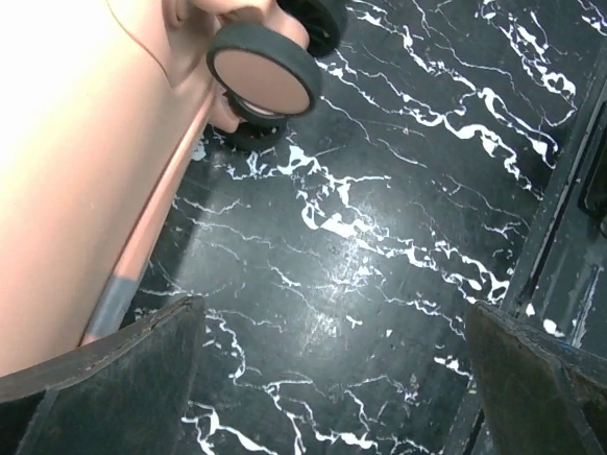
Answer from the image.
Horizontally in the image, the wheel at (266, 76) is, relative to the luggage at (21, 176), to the right.
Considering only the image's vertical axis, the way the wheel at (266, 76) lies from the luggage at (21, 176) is up.
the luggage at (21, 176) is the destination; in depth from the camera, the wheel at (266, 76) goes closer
